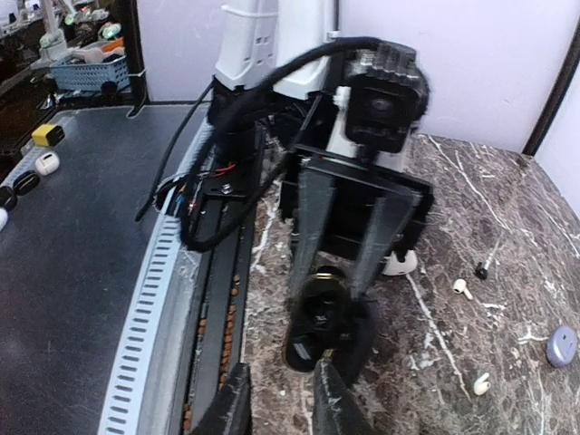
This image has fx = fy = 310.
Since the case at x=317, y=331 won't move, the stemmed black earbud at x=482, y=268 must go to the left in the image to meet it.
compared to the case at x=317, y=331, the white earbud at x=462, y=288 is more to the right in this shot.
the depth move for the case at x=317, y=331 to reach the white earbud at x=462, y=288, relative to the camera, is farther
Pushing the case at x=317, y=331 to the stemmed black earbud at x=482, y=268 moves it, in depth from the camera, farther
